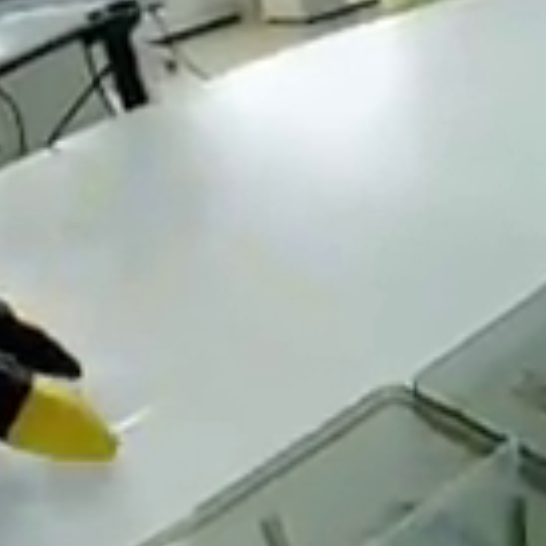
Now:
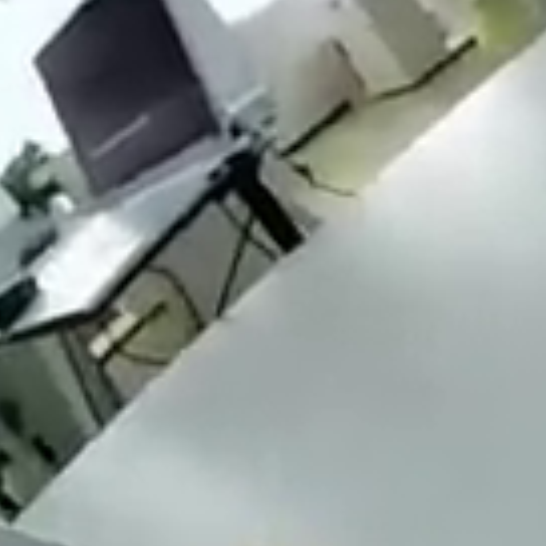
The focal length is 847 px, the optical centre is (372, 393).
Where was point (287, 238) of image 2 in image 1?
[132, 98]
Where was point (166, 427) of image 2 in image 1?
out of view
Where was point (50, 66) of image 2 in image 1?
out of view
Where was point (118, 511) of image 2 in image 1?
out of view
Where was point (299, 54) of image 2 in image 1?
out of view
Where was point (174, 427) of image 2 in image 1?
out of view
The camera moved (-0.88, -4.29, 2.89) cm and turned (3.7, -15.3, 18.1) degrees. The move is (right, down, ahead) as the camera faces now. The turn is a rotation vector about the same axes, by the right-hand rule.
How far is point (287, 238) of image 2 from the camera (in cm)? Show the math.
In image 1: (132, 98)
Lens distortion: too large to triangulate
Estimated depth ≈ 106.9 cm
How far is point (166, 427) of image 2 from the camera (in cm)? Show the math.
In image 1: out of view, so can't triangulate
Estimated depth ≈ 68.6 cm
